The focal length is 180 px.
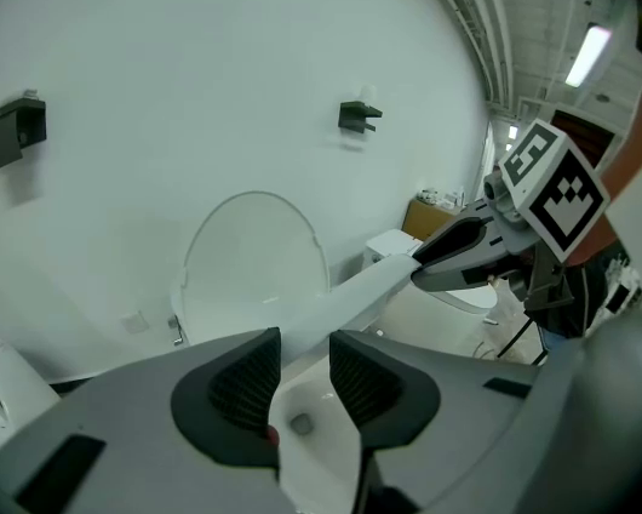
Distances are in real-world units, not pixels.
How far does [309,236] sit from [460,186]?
9.703 ft

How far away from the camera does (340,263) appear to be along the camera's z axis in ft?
3.683

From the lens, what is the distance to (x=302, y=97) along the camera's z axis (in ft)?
1.609

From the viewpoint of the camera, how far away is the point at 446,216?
1191 millimetres

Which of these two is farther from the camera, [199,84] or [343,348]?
[199,84]

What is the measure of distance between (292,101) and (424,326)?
1.107m

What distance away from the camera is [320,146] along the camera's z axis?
0.639m

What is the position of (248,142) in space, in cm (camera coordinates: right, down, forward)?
(-21.8, -35.2, 47.3)

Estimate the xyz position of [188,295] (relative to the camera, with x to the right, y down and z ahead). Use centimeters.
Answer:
(-22.8, 7.1, 27.2)

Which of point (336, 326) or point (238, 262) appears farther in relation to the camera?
point (238, 262)

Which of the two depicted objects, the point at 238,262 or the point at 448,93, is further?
the point at 448,93

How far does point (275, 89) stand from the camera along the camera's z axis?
42.5cm

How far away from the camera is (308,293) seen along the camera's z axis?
18.39 inches

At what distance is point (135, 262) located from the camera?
40.8cm

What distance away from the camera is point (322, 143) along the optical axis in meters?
0.638

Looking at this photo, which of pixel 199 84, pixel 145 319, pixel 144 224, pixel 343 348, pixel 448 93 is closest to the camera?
pixel 343 348

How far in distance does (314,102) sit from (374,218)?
0.765 meters

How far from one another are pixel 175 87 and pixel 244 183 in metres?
0.347

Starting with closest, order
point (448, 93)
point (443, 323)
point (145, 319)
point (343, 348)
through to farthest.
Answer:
point (343, 348)
point (145, 319)
point (443, 323)
point (448, 93)

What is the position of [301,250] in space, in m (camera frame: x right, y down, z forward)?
(-0.045, -0.015, 0.412)

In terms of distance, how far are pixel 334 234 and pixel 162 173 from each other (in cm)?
77.8

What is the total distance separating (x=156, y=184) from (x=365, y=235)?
1.070m

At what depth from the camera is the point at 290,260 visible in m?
0.401
